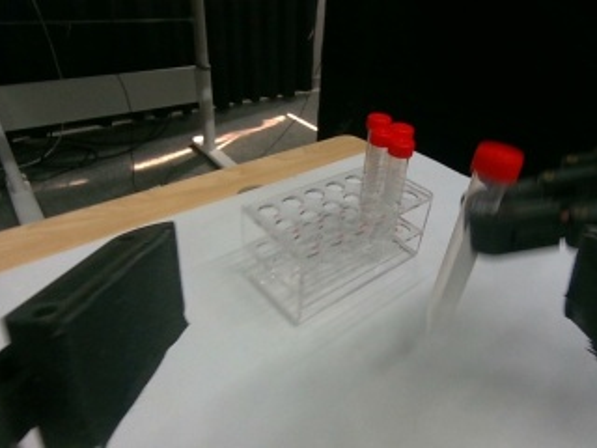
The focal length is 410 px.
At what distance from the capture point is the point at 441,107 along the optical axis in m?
1.23

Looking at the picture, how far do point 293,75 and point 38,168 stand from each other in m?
1.50

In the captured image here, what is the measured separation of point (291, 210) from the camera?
1.103 ft

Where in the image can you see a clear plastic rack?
[314, 252]

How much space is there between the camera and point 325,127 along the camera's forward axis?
1.64m

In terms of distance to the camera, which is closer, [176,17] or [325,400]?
[325,400]

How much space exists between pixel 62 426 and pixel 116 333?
0.01 metres

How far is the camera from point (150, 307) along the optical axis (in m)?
0.08

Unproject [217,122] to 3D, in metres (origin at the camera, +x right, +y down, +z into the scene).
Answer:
(-0.431, -0.547, 2.229)

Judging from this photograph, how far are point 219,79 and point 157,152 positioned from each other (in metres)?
0.64

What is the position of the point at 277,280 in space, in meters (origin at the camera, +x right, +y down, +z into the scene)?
(-0.018, 0.051, 0.365)

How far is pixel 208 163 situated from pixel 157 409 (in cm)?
165.7

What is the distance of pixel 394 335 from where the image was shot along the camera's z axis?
1.050ft

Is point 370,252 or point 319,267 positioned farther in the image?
point 370,252

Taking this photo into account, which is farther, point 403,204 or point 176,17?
point 176,17

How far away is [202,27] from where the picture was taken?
1604 mm

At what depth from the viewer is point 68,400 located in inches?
2.46

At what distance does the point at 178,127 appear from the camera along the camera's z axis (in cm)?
213.6
